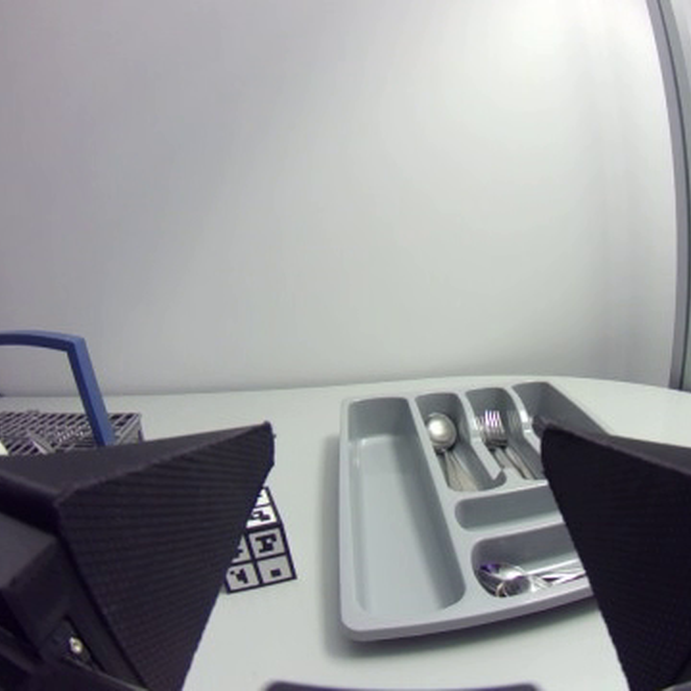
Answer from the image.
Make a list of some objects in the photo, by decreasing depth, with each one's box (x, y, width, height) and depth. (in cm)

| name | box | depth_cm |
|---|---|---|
| metal fork | [478, 411, 58, 69] | 54.2 |
| metal spoon | [424, 413, 54, 78] | 52.8 |
| gray cutlery tray | [340, 382, 265, 259] | 34.1 |
| metal spoon | [478, 562, 107, 35] | 27.3 |

